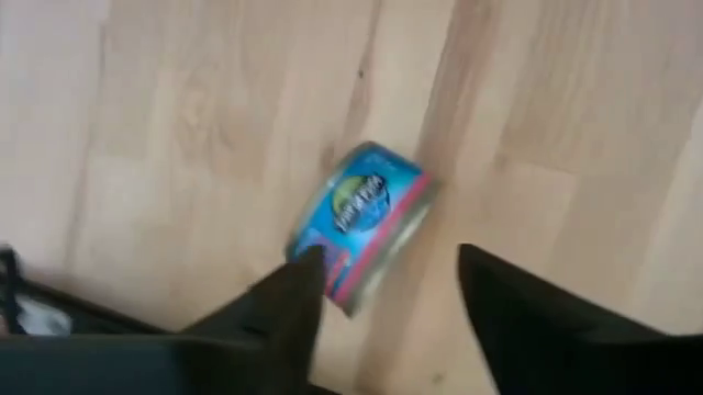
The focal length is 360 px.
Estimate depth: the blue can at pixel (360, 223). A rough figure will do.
about 0.16m
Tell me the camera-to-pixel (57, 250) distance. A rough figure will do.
about 0.29m
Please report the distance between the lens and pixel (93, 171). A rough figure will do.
about 0.28m
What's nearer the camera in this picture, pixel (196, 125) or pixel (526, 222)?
pixel (526, 222)
